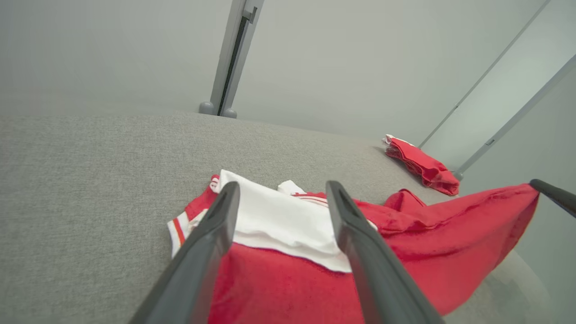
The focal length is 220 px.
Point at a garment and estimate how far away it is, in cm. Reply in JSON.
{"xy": [438, 179], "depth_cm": 43.2}
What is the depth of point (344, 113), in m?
0.802
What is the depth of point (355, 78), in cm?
71.4
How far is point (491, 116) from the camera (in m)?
0.898
